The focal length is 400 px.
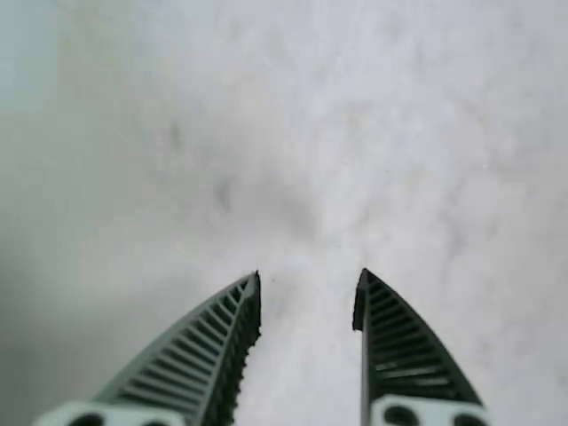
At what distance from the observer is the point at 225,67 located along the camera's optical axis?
0.126 m

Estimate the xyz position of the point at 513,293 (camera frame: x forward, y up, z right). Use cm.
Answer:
(13.6, -2.8, 8.0)

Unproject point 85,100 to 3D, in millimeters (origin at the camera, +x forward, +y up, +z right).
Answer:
(131, 35, -61)

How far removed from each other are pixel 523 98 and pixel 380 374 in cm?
9.4

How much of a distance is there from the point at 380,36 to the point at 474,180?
0.176ft

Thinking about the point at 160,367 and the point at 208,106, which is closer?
the point at 160,367

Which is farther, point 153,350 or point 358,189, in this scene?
point 358,189

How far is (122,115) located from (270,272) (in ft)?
0.234

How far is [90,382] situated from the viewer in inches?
6.08

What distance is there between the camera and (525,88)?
0.123m

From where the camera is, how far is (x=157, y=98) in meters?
0.129

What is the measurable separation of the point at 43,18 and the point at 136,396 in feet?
0.380

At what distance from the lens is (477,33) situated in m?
0.121

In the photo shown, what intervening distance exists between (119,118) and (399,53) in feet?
0.297

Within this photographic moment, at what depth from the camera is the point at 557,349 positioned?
13.9cm

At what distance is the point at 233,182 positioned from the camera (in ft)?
0.440

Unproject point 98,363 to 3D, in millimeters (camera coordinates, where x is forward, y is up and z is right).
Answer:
(153, -58, -67)

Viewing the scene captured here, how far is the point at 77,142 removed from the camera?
134mm

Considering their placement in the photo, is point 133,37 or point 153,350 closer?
point 153,350

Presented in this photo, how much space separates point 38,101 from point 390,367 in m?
0.130

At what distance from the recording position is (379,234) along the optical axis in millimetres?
134
